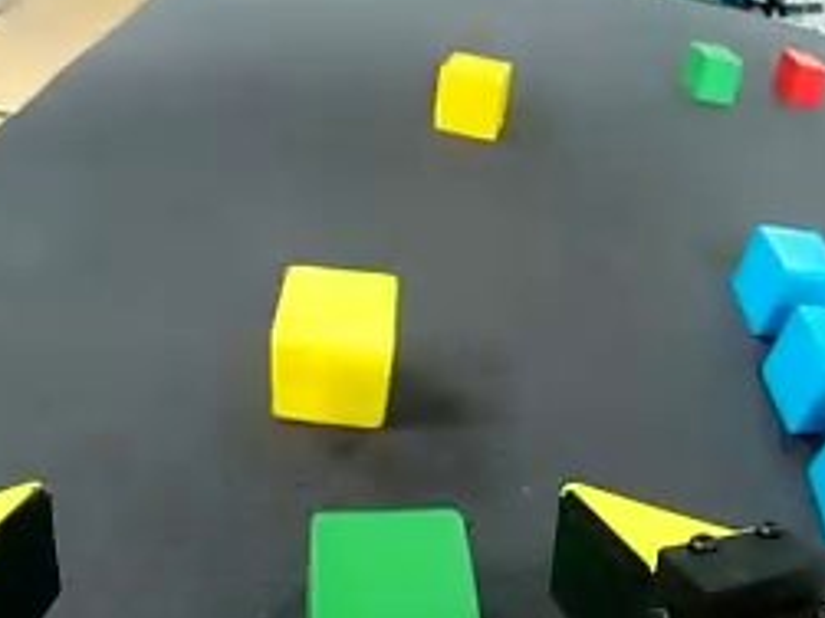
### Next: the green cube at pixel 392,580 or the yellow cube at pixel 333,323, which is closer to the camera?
The green cube is closest.

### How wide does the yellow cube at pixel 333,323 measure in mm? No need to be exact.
About 29 mm across.

